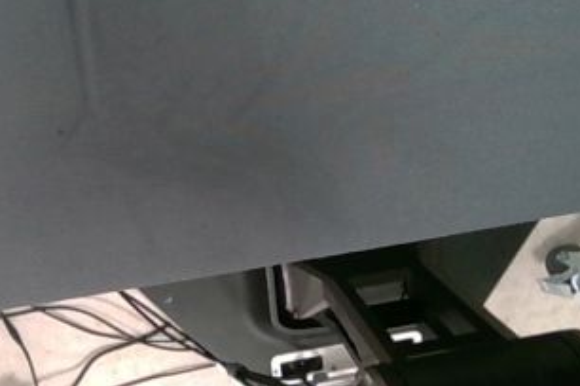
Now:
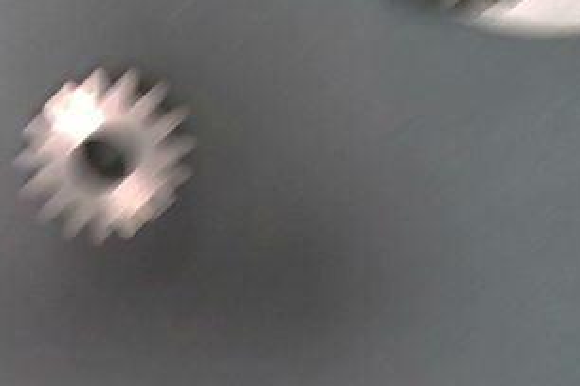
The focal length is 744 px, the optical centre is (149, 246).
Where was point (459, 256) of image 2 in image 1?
out of view
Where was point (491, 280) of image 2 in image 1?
out of view
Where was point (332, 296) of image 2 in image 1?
out of view
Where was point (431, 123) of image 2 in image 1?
out of view
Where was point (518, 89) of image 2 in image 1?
out of view
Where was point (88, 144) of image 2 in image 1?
out of view
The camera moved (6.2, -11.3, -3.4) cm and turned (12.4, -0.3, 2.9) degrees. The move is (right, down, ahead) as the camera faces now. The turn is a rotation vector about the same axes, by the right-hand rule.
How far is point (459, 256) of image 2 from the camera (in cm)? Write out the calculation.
In image 1: out of view, so can't triangulate
Depth by eye ≈ 24.1 cm
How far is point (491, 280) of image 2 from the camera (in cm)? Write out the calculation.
In image 1: out of view, so can't triangulate
Depth by eye ≈ 24.5 cm
